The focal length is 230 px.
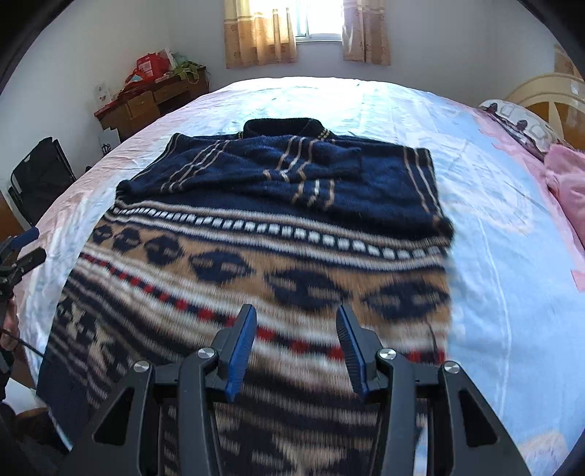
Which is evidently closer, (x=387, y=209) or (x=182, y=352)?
(x=182, y=352)

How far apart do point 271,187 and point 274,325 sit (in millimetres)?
148

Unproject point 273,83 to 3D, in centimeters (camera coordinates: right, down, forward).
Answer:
(-9.7, -76.9, 81.2)

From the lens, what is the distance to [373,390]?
0.201 feet

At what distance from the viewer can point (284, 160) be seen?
0.274 m

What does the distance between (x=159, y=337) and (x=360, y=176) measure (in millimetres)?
261

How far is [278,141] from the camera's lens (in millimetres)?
299

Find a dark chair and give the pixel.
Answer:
(40, 176)

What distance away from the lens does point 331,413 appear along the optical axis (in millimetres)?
110

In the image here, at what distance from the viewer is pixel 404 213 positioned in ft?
0.624

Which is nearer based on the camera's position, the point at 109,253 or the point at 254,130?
the point at 109,253

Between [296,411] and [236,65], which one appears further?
[236,65]

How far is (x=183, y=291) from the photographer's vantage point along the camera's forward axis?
0.173 meters

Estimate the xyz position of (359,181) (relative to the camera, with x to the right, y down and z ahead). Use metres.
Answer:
(0.072, -0.078, 0.236)

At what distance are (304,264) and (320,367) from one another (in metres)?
0.081

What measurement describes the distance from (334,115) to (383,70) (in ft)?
5.328

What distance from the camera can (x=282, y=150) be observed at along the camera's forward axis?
0.291 metres

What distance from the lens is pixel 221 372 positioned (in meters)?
0.069
